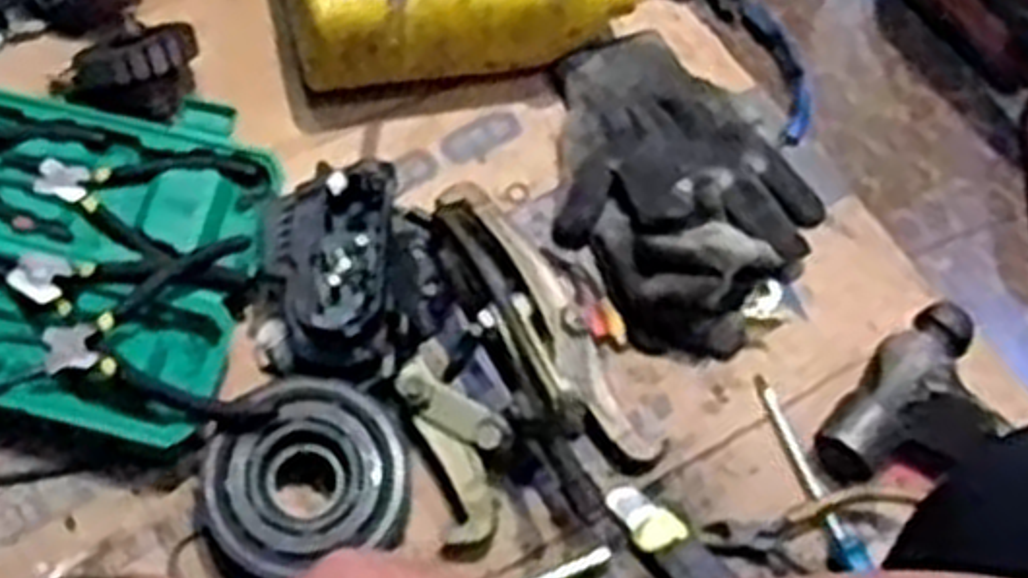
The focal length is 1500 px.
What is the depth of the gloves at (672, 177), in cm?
92.3
